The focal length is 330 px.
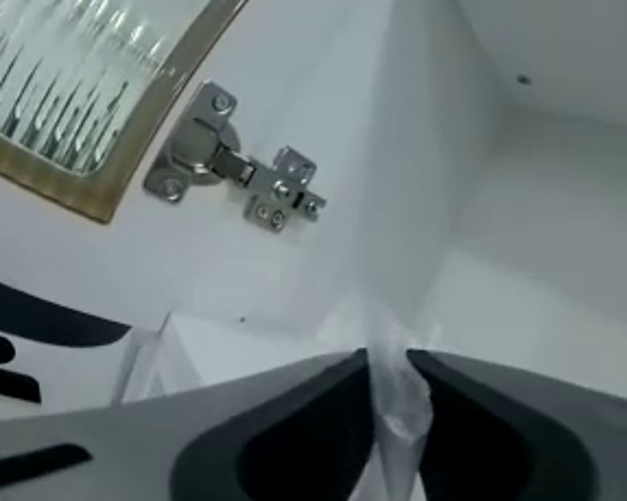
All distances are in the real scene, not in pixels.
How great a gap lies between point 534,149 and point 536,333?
0.612 ft

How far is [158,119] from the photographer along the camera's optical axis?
149 millimetres

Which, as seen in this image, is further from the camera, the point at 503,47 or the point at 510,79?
the point at 510,79

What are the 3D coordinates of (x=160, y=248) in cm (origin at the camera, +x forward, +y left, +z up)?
(17.3, 8.0, 0.0)

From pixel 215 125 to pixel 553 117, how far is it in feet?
1.076

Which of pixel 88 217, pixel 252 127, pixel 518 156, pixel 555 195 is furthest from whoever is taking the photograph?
pixel 518 156

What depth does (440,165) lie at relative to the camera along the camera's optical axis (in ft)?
0.895

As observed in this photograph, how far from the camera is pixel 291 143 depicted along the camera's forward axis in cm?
18.9

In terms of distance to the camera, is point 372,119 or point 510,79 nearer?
point 372,119

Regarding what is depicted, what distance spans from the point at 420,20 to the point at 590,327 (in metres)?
0.285

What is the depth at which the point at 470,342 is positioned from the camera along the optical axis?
286 millimetres

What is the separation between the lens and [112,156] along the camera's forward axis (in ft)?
0.475

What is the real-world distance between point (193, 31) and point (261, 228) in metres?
0.112

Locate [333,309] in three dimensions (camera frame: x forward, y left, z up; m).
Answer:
(0.260, -0.015, -0.046)

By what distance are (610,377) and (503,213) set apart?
180 millimetres

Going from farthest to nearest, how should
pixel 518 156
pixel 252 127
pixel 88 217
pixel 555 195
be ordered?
1. pixel 518 156
2. pixel 555 195
3. pixel 252 127
4. pixel 88 217

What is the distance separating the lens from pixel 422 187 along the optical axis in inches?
10.61

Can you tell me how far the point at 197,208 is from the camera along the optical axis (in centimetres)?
17.5

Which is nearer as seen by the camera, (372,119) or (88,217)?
(88,217)

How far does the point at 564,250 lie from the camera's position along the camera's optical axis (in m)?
0.241

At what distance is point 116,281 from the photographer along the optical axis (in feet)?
0.544

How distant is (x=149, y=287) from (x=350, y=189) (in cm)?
13.9

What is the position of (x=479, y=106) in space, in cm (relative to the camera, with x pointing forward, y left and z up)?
(27.6, -16.0, 14.1)
